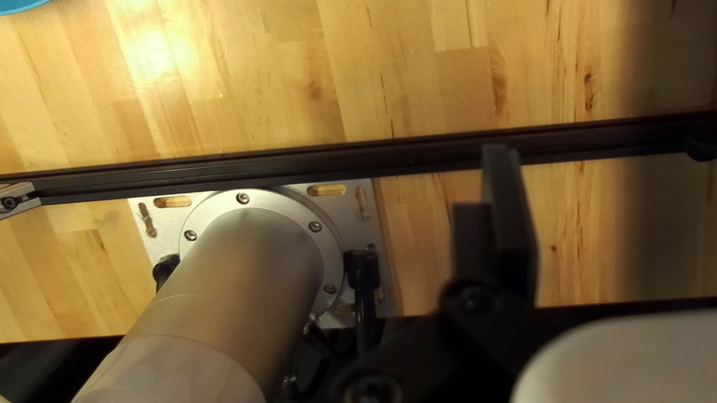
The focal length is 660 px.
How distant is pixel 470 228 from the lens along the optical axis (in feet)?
0.41

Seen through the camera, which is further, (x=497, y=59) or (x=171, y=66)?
(x=171, y=66)

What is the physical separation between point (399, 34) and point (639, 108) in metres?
0.17

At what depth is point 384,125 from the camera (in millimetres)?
455

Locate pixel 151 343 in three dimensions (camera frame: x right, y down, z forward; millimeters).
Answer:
(-107, 74, 359)

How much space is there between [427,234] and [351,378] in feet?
1.30

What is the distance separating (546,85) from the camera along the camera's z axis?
42.0cm

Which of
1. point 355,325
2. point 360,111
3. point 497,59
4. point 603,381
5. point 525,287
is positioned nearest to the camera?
point 603,381

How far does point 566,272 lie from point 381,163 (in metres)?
0.16

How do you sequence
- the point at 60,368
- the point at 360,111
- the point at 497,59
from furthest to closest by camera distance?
the point at 60,368
the point at 360,111
the point at 497,59

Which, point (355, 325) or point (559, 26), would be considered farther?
point (355, 325)

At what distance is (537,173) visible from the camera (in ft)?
1.47

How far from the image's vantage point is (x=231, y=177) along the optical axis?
1.607 ft

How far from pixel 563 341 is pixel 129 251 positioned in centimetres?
51.3

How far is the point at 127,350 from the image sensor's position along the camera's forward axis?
364mm

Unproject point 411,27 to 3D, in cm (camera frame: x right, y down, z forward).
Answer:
(3.4, -11.2, 41.9)

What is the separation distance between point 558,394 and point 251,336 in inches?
12.86

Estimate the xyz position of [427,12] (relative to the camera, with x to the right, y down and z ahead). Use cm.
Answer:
(4.4, -12.0, 41.2)

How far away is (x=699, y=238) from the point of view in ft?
1.48

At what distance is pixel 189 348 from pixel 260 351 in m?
0.04

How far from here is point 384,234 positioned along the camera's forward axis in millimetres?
497

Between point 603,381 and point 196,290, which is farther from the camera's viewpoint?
point 196,290

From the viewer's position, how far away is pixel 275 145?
478 mm
